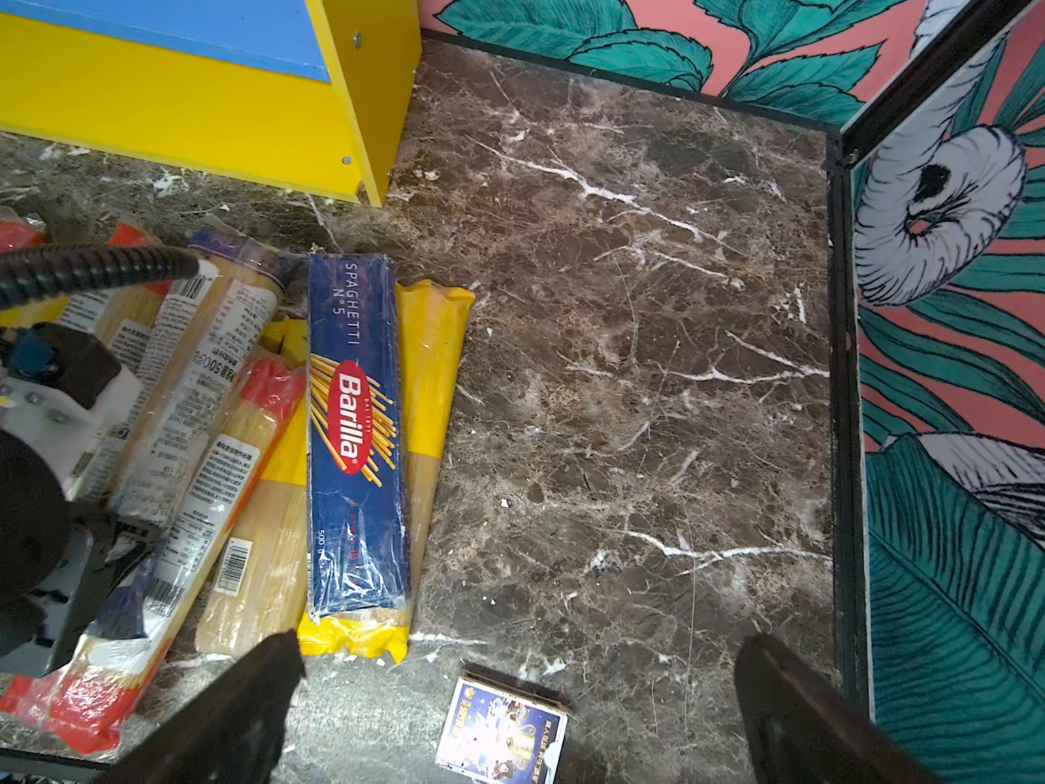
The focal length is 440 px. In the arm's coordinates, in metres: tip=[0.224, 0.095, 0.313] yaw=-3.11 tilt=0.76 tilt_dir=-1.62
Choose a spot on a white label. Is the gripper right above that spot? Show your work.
White label: at (231, 461)
Spot straight below the gripper: (488, 571)
Gap right in the image ≈ -0.205 m
Gap up in the image ≈ 0.078 m
Image right, in the arm's axes = (cos(yaw), sin(yaw)) = (cos(-3.11), sin(-3.11)) = (-1.000, -0.032)
Image up, in the arm's axes = (-sin(yaw), cos(yaw)) = (0.032, -1.000)
Move = gap right × image right + gap up × image up = -0.205 × (-1.000, -0.032) + 0.078 × (0.032, -1.000) = (0.207, -0.071) m
New position = tip + move = (0.224, 0.095) + (0.207, -0.071) = (0.431, 0.024) m
Distance to move = √(0.207² + (-0.071)²) = 0.219 m
Lined up (within 0.02 m)? 0.219 ≥ 0.02, so no
